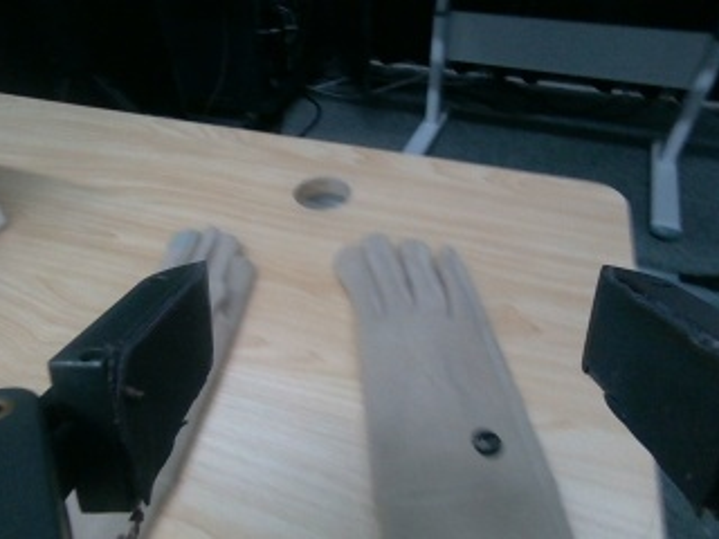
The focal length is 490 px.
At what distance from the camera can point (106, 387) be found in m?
0.062

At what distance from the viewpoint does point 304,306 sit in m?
0.332

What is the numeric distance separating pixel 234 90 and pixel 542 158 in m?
1.034

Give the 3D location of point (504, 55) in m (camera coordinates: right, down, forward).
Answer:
(0.441, -0.655, 1.493)

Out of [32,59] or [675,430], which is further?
[32,59]

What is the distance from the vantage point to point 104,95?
1.497 metres

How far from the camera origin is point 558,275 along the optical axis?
0.350 metres

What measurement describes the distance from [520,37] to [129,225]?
1400mm

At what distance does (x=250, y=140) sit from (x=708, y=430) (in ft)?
1.598

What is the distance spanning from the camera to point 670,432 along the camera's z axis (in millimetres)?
75

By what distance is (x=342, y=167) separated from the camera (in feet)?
1.508

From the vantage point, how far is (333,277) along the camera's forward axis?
353mm

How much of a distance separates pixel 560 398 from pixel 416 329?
0.296 feet

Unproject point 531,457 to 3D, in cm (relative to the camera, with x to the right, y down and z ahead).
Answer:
(8.5, 9.3, 24.2)

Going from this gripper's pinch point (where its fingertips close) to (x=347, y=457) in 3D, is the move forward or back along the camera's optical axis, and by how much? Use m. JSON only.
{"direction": "forward", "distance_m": 0.141}

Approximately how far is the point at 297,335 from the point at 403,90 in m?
1.840

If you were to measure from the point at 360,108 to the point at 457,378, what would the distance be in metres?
1.726

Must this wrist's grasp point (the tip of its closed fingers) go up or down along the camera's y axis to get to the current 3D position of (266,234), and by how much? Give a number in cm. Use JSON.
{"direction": "up", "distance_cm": 3.4}

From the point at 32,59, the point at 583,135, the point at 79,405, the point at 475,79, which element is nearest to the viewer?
the point at 79,405

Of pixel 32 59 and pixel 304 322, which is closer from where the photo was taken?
pixel 304 322

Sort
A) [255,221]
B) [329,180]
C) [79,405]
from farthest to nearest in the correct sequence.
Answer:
[329,180]
[255,221]
[79,405]

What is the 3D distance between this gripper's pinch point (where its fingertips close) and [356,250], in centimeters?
25.3

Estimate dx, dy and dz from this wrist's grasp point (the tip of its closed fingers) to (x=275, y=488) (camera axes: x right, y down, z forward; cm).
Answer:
(-4.9, 10.3, 13.0)

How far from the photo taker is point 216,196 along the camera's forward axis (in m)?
0.428

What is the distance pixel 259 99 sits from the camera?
1.647 metres

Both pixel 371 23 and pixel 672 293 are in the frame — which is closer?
pixel 672 293

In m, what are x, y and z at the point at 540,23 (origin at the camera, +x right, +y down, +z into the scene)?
(0.519, -0.708, 1.405)
